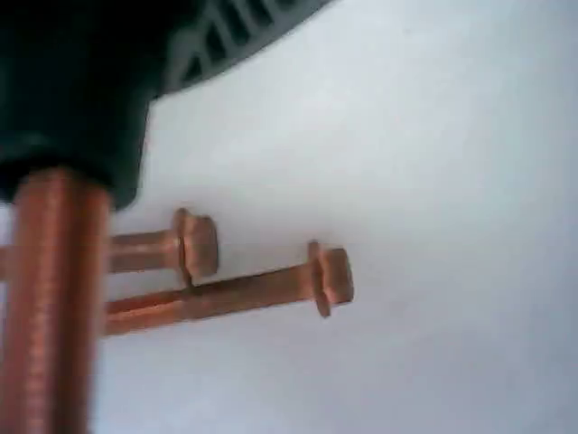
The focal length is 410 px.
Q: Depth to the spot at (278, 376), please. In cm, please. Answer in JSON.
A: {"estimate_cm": 18.9}
